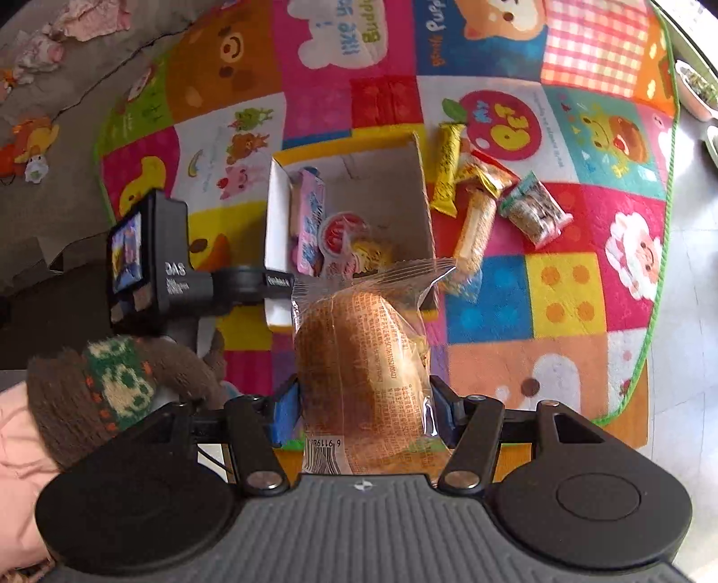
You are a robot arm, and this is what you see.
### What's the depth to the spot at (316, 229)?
37.4 centimeters.

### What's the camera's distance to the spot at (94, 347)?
15.4 centimeters.

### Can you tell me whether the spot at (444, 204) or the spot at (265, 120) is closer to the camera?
The spot at (444, 204).

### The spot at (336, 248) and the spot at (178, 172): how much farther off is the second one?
9.6 centimeters.

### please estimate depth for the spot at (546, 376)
32.3 centimeters.

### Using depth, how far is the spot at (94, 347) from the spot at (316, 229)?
26.9 centimeters.

